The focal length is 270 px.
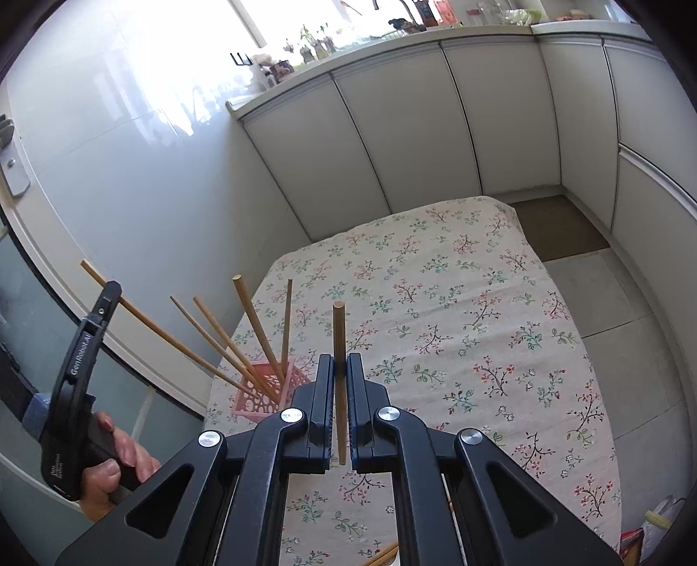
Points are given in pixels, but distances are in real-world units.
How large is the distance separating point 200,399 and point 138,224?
1.356 ft

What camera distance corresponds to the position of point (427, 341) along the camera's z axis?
14.60 inches

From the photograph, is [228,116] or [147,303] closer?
[147,303]

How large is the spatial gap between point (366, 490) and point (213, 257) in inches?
26.70

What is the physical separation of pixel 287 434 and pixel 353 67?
1.02 m

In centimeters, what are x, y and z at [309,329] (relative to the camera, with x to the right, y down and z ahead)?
(-5.8, 6.5, 48.9)

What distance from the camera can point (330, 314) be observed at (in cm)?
49.5

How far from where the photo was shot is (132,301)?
0.44 m

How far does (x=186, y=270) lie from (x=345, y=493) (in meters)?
0.60

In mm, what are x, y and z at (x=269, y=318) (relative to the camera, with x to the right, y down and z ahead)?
(-151, 51, 558)

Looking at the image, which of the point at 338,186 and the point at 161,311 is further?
the point at 338,186

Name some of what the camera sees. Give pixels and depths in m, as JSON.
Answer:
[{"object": "pink basket", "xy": [266, 392], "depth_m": 0.329}]

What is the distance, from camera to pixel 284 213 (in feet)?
3.56

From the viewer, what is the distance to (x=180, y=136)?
58.7 centimetres

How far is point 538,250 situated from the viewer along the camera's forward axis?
747 mm

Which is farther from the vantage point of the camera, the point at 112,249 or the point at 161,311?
the point at 161,311

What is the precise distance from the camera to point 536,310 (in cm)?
31.3

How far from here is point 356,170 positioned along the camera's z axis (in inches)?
38.19
